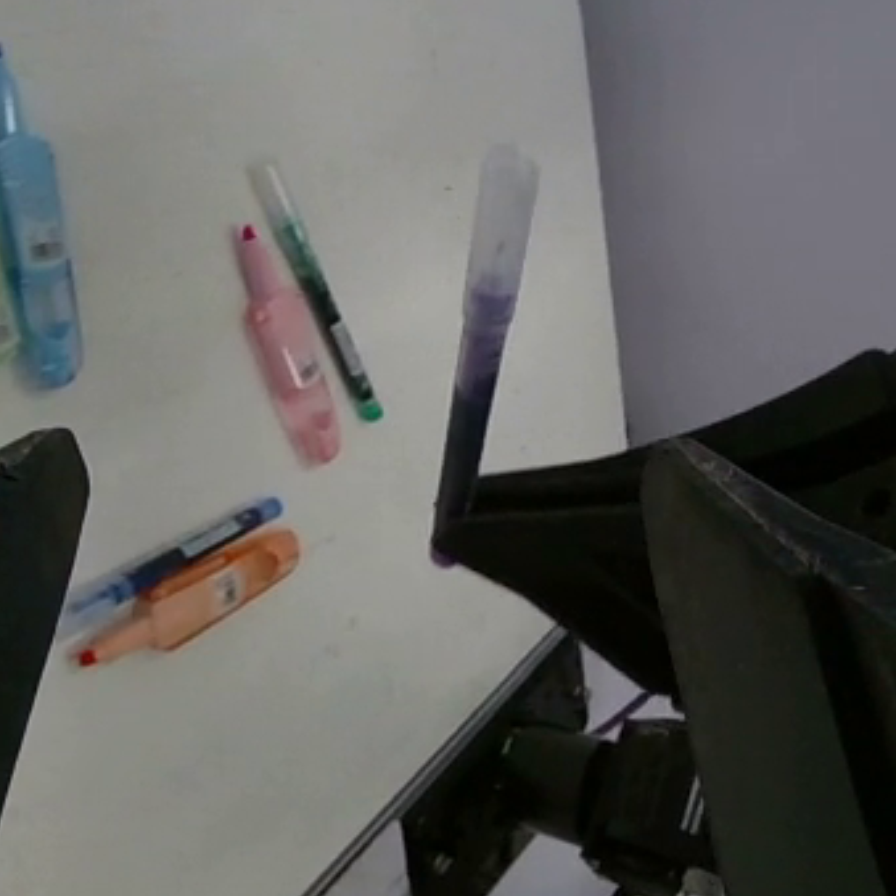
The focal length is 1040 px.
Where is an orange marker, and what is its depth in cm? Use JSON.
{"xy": [194, 598], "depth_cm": 40.9}
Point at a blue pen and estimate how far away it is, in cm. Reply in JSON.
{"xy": [19, 162], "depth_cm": 34.0}
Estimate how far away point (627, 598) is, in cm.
27.1
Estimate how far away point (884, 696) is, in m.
0.075
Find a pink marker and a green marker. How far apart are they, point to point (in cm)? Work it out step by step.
Pink marker: at (276, 318), depth ≈ 44.3 cm
Green marker: at (270, 188), depth ≈ 44.9 cm
Offset across the image ≈ 5.6 cm
Depth offset = 44.9 - 44.3 = 0.6 cm
Straight-line distance = sqrt(offset across the image^2 + depth offset^2) = sqrt(5.6^2 + 0.6^2) = 5.6 cm
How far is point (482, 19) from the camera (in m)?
0.593
